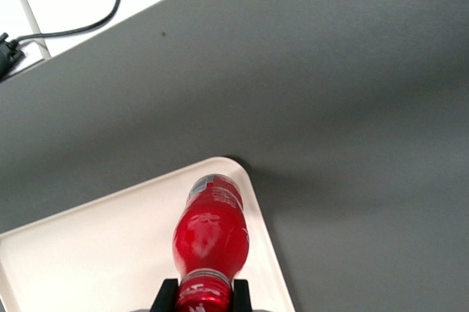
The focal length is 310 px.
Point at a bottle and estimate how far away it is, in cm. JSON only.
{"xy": [210, 243], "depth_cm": 17.8}
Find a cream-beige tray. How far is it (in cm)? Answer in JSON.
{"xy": [105, 255], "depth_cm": 39.1}
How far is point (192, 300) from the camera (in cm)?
13.1
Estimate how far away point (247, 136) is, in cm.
33.8
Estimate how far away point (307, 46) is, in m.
0.315
